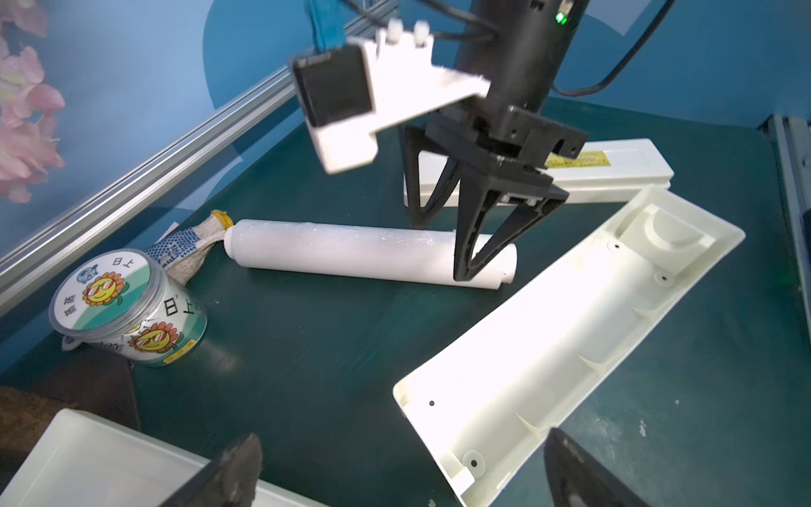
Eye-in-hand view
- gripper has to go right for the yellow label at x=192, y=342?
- No.
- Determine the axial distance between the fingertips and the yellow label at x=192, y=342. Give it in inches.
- About 7 in along the axis.
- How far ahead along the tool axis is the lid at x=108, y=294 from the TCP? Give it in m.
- Still 0.14 m.
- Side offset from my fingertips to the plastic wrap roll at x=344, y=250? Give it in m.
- Just about 0.06 m left.
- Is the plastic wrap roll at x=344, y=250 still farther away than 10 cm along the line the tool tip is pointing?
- Yes.
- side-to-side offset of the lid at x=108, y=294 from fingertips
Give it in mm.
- It's 245 mm left.
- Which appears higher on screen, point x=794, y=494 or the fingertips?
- In the 2D image, the fingertips appear higher than point x=794, y=494.
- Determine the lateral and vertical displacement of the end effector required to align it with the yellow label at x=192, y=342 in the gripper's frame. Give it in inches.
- Go 9 in left and 4 in down.
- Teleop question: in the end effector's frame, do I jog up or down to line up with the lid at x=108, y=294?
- Move down.
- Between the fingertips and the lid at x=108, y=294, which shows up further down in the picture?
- The fingertips are further down in the picture.
